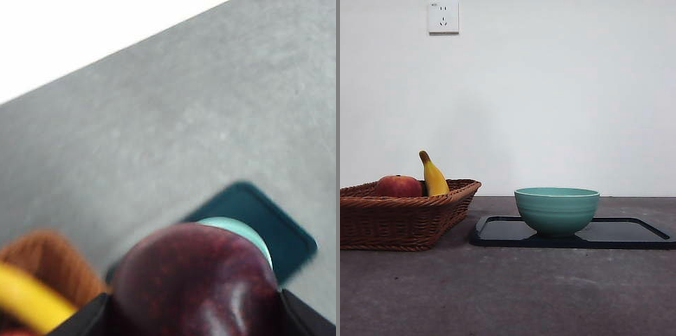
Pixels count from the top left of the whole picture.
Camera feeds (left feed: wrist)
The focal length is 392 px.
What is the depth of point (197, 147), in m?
0.649
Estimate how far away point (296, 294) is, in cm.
52.9
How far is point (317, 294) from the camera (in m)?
0.531
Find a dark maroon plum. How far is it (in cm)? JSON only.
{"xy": [197, 317], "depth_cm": 10.1}
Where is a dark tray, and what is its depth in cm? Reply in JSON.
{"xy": [276, 234], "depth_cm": 57.0}
